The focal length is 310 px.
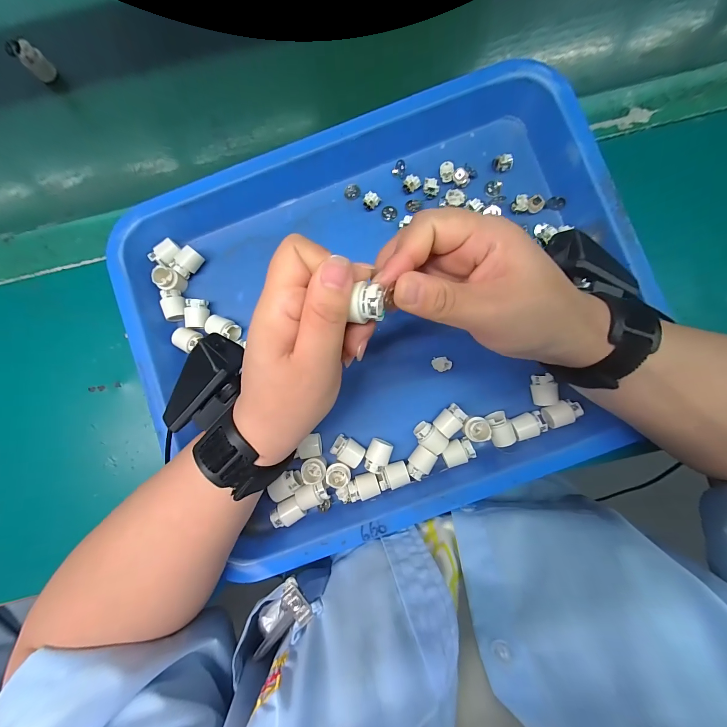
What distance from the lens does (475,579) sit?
7.93 inches

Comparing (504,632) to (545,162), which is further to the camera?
(545,162)

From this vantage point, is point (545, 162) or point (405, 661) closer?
point (405, 661)

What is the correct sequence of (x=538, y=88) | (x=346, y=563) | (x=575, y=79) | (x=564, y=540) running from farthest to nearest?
1. (x=575, y=79)
2. (x=538, y=88)
3. (x=346, y=563)
4. (x=564, y=540)

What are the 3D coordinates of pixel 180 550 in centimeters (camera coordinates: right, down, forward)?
(-11.4, 11.6, 19.2)

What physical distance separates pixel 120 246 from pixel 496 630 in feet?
1.324

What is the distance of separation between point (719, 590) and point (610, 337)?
0.512ft

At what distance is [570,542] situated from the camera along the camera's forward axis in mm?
196

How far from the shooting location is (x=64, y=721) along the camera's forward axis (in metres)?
0.162

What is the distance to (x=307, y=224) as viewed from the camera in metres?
0.315

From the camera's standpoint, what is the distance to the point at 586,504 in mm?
269

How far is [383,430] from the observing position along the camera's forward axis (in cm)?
28.6

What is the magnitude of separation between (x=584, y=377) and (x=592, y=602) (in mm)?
124

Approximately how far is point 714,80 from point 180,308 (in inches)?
22.39

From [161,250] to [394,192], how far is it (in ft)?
0.758

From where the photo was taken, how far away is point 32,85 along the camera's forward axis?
1.159 ft

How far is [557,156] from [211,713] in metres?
0.490

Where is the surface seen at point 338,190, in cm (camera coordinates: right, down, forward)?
(-2.5, -17.2, 30.7)

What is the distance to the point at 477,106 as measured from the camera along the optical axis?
299mm

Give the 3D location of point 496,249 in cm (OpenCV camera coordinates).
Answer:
(6.6, -5.7, 15.5)

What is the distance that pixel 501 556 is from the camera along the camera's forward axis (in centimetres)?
20.6

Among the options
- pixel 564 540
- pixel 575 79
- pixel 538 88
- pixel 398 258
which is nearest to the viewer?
pixel 398 258

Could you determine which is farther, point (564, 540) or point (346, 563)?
point (346, 563)
